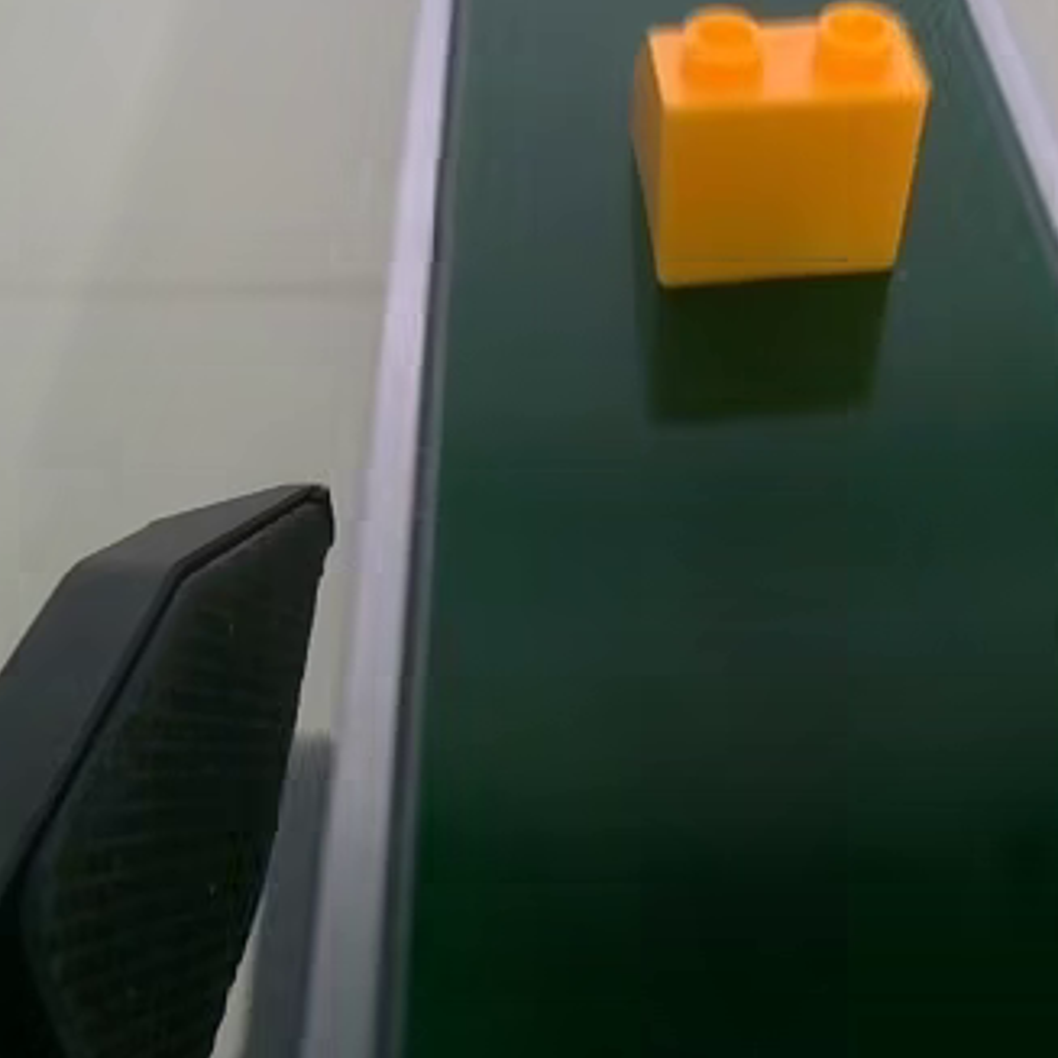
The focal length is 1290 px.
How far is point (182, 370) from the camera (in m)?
0.249
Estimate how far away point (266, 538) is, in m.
0.089
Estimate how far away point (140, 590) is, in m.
0.074
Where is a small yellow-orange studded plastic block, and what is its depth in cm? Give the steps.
Position in the image: (778, 137)
Opposite edges: (773, 19), (793, 277)
Size in pixels = √((793 - 773)² + (277 - 19)²) = 259 px
Actual size ≈ 3.0 cm
Depth = focal length · actual size / size in pixels = 1290 · 3.0 / 259 = 14.9 cm
